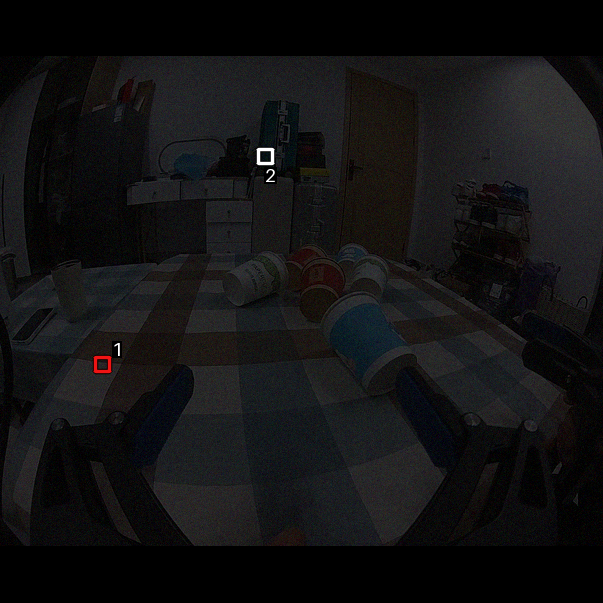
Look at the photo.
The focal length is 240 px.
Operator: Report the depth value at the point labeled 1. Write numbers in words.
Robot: nineteen centimetres
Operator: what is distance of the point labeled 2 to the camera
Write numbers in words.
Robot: one hundred fifty-seven centimetres
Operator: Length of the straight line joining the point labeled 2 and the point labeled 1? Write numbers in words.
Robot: one hundred eighty centimetres
